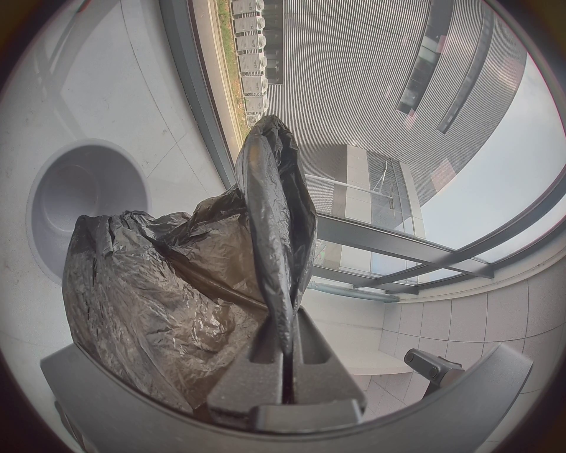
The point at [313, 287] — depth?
2660 millimetres

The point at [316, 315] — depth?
2540 millimetres

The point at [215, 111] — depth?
522 millimetres

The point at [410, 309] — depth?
1903 millimetres

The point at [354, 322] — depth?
2463 millimetres

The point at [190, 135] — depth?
511 millimetres

